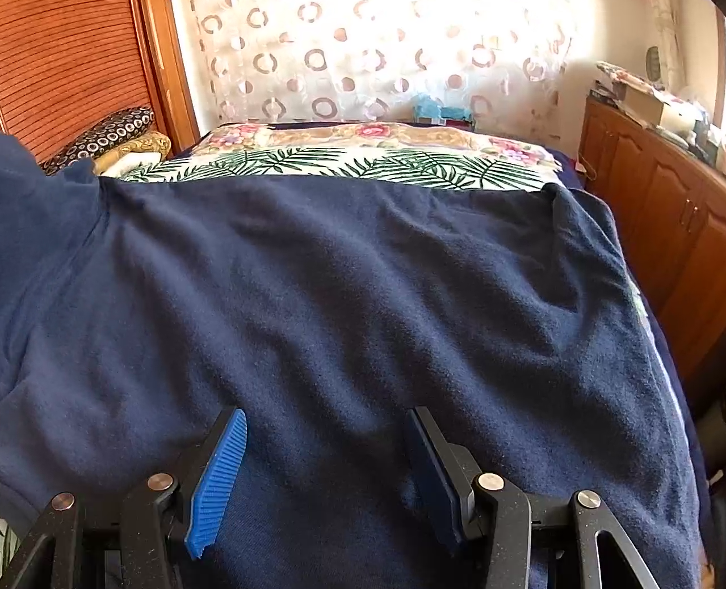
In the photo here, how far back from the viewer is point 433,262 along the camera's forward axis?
0.188 meters

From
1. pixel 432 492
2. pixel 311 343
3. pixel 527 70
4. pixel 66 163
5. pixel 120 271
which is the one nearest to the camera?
pixel 432 492

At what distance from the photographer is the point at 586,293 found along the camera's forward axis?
17.0cm

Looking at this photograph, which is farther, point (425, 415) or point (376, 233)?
point (376, 233)

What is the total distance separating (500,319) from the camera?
0.516 ft

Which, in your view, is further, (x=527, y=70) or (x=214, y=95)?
(x=214, y=95)

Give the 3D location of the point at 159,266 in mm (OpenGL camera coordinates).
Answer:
(-122, 20, -187)

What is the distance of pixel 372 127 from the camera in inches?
50.03

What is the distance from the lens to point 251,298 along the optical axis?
0.559ft

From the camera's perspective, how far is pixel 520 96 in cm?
159.1

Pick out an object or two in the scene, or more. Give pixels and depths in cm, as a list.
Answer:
- garment [327, 301]: 16.8 cm
- curtain [373, 34]: 154.3 cm

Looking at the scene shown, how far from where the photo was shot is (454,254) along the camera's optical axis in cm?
18.9

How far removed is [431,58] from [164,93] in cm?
135.6

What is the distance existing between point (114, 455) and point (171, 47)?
7.648 ft

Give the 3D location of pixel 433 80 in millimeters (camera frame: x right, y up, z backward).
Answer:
(418, 1192, -1671)

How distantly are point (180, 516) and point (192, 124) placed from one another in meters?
2.393

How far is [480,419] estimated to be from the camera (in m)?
0.120

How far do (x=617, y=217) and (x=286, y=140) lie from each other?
150.1 cm
